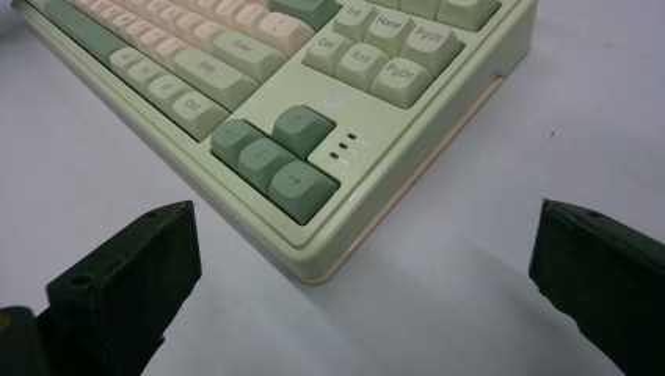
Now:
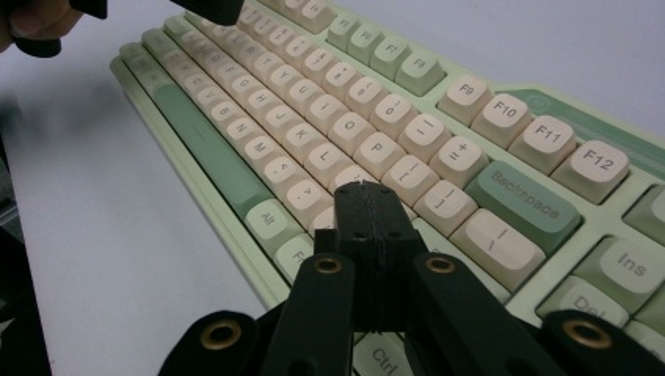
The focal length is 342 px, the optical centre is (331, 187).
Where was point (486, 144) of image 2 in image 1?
out of view
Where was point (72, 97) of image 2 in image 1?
out of view
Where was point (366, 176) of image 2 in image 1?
[199, 17]
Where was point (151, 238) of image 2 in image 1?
[48, 116]
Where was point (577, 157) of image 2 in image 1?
out of view
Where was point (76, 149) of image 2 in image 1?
out of view
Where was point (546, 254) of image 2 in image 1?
[314, 30]
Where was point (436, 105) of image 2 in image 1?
out of view
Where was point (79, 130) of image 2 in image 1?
out of view
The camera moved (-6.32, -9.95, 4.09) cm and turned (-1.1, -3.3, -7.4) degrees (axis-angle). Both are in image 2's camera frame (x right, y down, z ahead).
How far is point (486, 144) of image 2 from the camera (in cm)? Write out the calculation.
Match in image 1: out of view, so can't triangulate
Depth ≈ 14.3 cm
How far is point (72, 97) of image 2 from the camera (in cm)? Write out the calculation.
Match in image 1: out of view, so can't triangulate
Depth ≈ 27.4 cm
